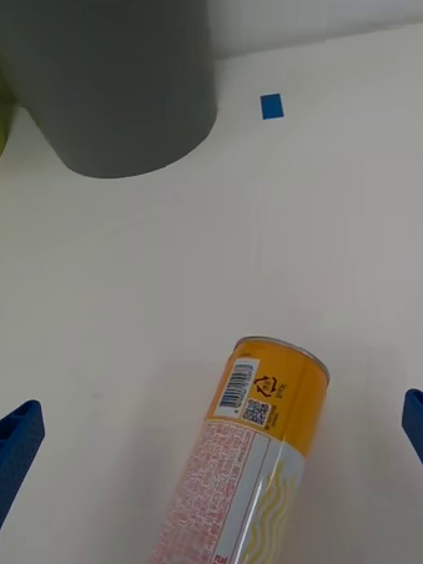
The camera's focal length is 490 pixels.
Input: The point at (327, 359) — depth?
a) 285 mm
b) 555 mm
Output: a
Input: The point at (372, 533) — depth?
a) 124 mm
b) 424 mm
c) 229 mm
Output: c
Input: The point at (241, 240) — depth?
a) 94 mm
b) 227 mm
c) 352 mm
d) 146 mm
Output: c
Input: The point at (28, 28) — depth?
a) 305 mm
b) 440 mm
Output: a
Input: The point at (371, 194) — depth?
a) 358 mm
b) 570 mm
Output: a
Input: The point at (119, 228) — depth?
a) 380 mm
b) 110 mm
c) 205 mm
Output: a
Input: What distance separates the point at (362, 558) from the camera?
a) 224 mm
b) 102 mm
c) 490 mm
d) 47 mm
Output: a
